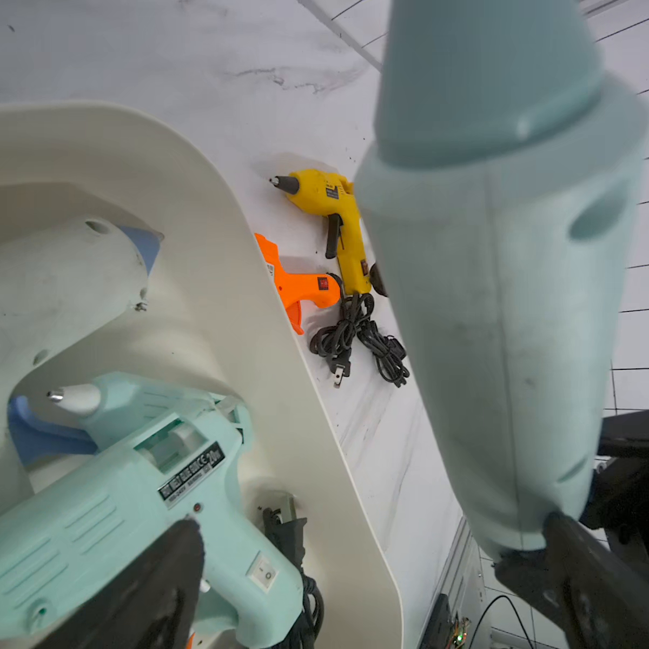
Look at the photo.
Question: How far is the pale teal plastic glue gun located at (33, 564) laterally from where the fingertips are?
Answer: 9.5 cm left

